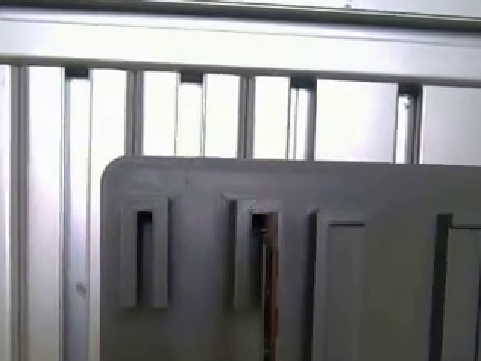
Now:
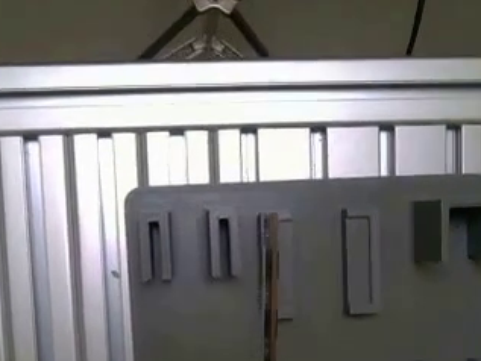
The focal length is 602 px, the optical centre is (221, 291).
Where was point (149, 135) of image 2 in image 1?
[148, 76]
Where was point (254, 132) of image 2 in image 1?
[311, 85]
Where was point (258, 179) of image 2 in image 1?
[312, 157]
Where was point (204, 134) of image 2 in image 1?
[233, 81]
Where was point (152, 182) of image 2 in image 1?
[147, 149]
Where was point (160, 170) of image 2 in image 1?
[160, 130]
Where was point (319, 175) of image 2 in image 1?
[402, 157]
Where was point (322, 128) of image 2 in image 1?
[415, 86]
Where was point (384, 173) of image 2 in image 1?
out of view
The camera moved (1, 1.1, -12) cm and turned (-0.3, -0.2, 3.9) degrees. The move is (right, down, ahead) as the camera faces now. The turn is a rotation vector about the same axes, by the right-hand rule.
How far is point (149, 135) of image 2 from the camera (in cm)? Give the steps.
Same point in image 1: (148, 76)
Lens distortion: small
Corrected for the turn = (148, 76) rotated by (0.3, 0.2, -3.9) degrees = (135, 78)
Shift in y = 78 - 135 = -57 px
Pixels from centre = 78 - 291 = -213 px
Depth = (focal length × move down - pixels from centre × move ahead) / shift = (602 × 1.1 - (-213) × (-12)) / (-57) = (662.2 - 2556) / (-57) = -1893.8 / (-57) = 33.2 cm
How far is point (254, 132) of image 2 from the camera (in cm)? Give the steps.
Same point in image 1: (311, 85)
Lens distortion: small
Corrected for the turn = (311, 85) rotated by (0.3, 0.2, -3.9) degrees = (299, 76)
Shift in y = 76 - 132 = -56 px
Pixels from centre = 76 - 291 = -215 px
Depth = (focal length × move down - pixels from centre × move ahead) / shift = (602 × 1.1 - (-215) × (-12)) / (-56) = (662.2 - 2580) / (-56) = -1917.8 / (-56) = 34.2 cm
